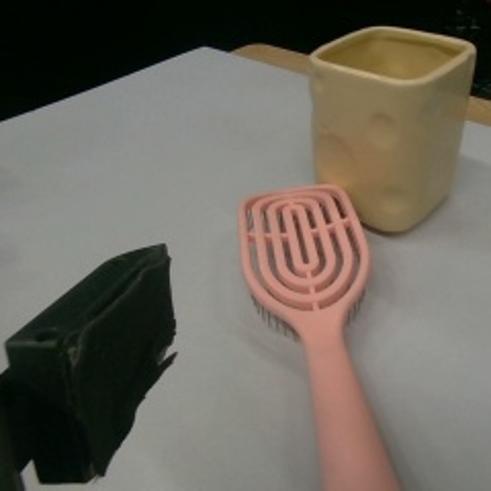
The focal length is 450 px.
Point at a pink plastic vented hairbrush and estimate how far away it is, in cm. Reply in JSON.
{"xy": [303, 250], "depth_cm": 26.1}
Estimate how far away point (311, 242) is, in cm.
26.1
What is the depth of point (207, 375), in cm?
23.5
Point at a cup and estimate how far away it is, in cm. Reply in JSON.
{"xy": [359, 78], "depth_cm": 24.5}
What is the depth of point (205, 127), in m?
0.447
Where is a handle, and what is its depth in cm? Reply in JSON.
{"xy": [354, 461], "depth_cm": 16.7}
